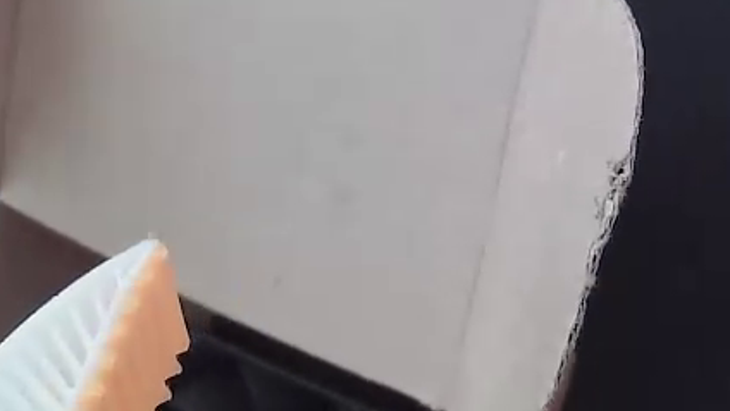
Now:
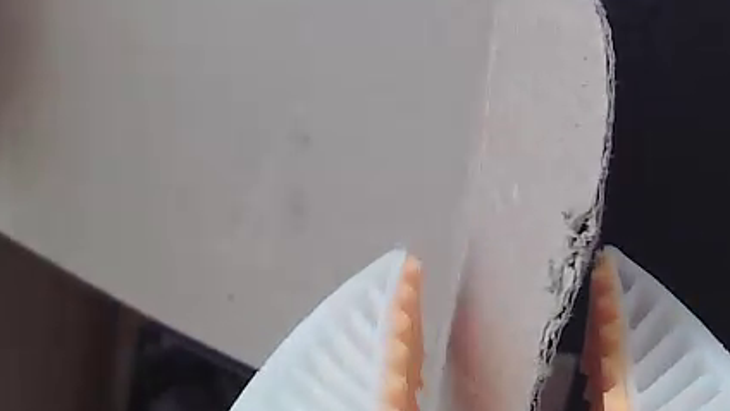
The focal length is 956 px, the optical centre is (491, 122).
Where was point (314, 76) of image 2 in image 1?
[360, 89]
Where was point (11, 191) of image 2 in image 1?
[58, 188]
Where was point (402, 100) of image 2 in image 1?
[438, 111]
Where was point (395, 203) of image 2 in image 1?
[428, 200]
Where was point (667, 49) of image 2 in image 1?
[657, 84]
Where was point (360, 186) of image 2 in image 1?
[398, 185]
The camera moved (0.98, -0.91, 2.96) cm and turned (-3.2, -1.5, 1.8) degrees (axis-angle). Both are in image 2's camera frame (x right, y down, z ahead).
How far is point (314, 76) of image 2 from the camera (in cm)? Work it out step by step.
In image 1: (360, 89)
Lens distortion: small
With the camera's turn undone = (360, 89) rotated by (3.2, 1.5, -1.8) degrees = (383, 39)
Disparity in x = 383 − 314 = 69 px
Pixels from centre = 383 − 491 = -108 px
Depth = (focal length × move right − pixels from centre × move ahead) ÷ disparity = (956 × 0.98 − (-108) × 2.96) ÷ 69 = (936.88 − (-319.68)) ÷ 69 = 1256.56 ÷ 69 = 18.2 cm
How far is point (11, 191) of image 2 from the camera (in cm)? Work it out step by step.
In image 1: (58, 188)
Lens distortion: too large to triangulate
Estimated depth ≈ 21.9 cm
